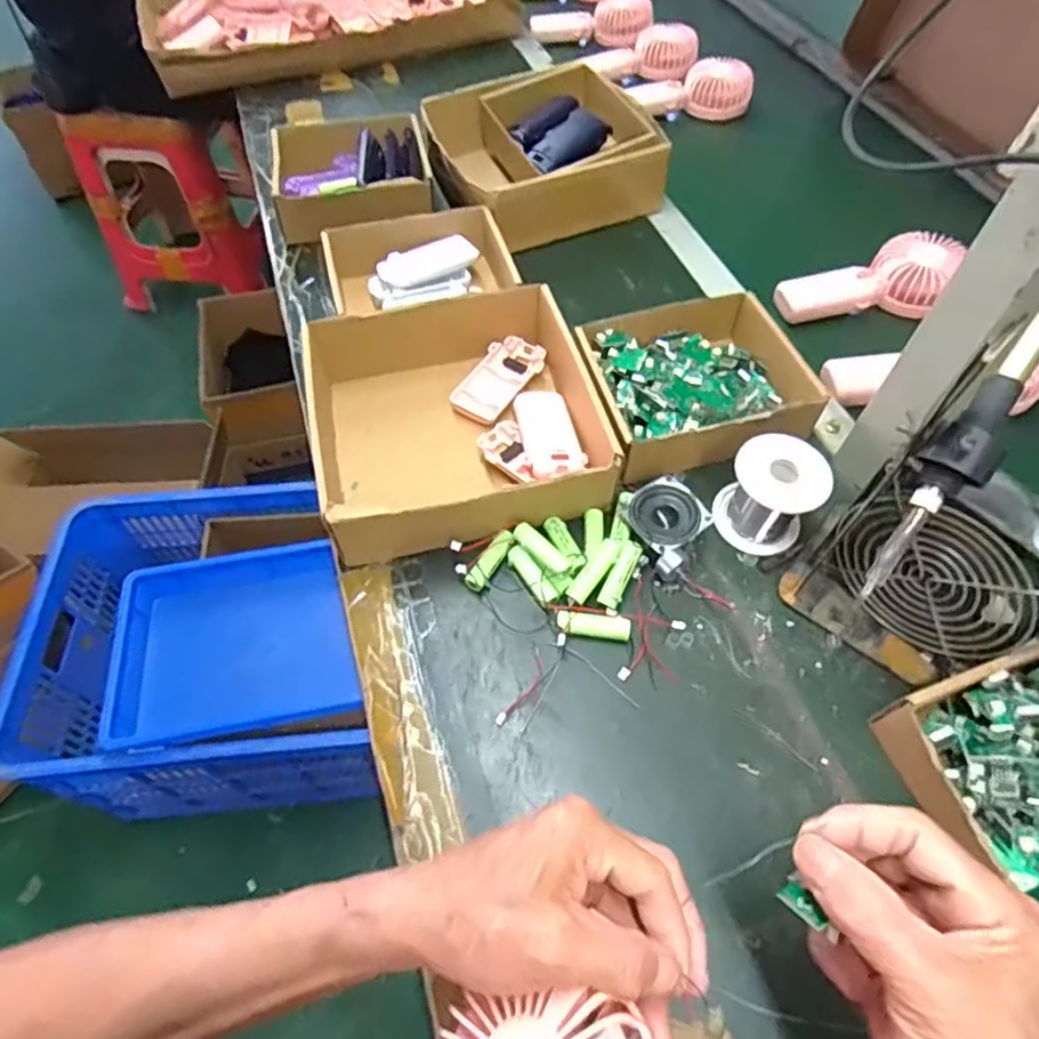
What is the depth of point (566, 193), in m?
0.695
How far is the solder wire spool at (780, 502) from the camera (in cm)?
47.8
